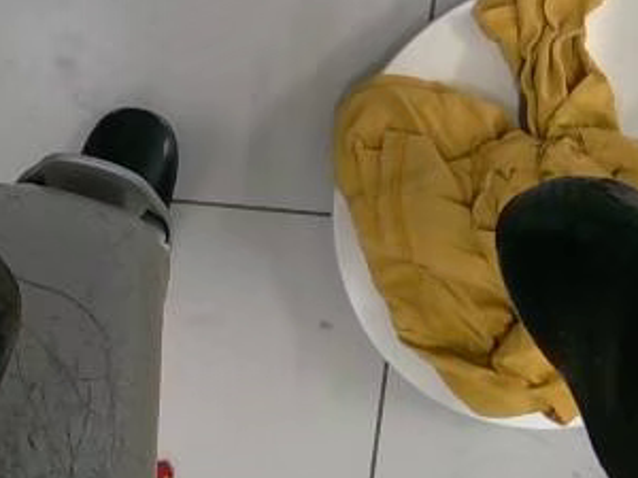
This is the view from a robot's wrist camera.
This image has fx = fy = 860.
Operator: How far is the point at (x=590, y=360) from me, looking through this camera?
[A] 47mm
[B] 23mm
[C] 94mm
Robot: C
Operator: i need the depth for the point at (x=611, y=338)
[A] 89mm
[B] 188mm
Robot: A
Operator: Measure how far the point at (x=458, y=147) and the point at (x=513, y=179) are from each other.
[A] 43mm
[B] 85mm
Robot: A
Operator: Can you tell how far the point at (x=458, y=147) is from the camera?
[A] 270mm
[B] 128mm
[C] 61mm
[D] 567mm
Robot: D
Operator: Distance of the point at (x=534, y=103) relative to the point at (x=611, y=338)?
[A] 499mm
[B] 964mm
Robot: A
